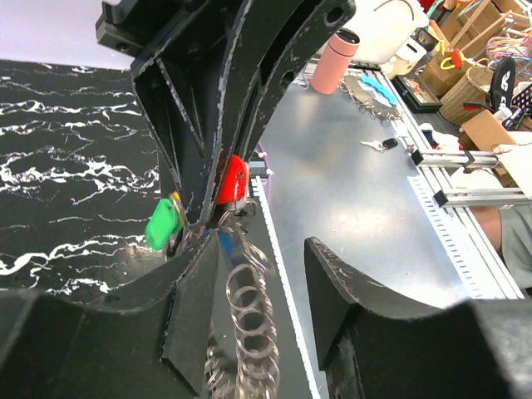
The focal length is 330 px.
the green key seen at column 165, row 223 lateral position vs fingertips (cm; use signs: + is left) = +5.0
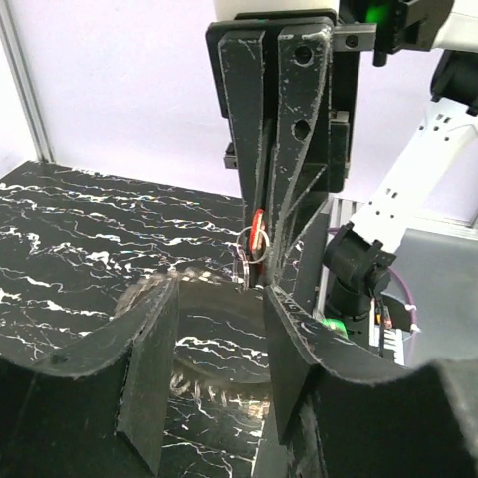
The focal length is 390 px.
the red key seen at column 256, row 225 lateral position vs fingertips (cm; use signs: + is left) = -1.6
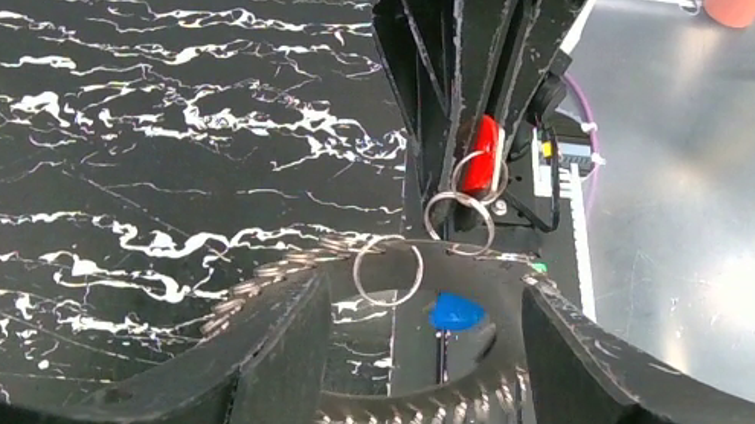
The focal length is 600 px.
the thin red key seen at column 484, row 145 lateral position vs fingertips (cm; count left as positive) = -1.5
